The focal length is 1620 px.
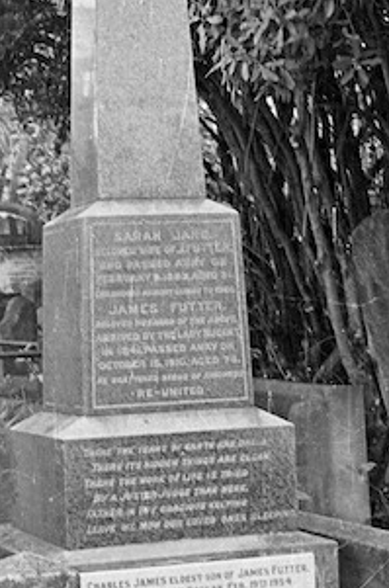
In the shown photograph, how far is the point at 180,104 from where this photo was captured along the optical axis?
23.0 ft

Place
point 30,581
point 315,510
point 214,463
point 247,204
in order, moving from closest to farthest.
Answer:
point 30,581
point 214,463
point 315,510
point 247,204

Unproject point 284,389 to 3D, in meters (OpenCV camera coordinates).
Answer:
(0.51, 0.55, 9.29)

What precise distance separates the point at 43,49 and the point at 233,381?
21.8ft

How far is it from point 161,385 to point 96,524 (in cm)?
65

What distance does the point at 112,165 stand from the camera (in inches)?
270

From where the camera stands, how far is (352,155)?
33.8 feet

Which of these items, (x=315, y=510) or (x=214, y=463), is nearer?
(x=214, y=463)

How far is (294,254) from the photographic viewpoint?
417 inches

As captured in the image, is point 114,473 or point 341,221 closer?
point 114,473

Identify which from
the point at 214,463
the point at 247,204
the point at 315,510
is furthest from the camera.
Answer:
the point at 247,204

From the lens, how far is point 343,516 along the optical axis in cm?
901

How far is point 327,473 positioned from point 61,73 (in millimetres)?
5213

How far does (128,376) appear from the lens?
6642mm

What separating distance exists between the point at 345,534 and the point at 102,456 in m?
1.21

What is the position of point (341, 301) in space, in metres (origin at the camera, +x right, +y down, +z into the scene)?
(0.90, 0.05, 9.94)

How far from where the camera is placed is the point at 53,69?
42.9ft

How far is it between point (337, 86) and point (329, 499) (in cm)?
266

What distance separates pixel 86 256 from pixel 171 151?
650 mm

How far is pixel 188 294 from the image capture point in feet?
22.2

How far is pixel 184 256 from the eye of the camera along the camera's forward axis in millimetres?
6784

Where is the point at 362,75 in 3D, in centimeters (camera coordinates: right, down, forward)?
(93, -122, 899)
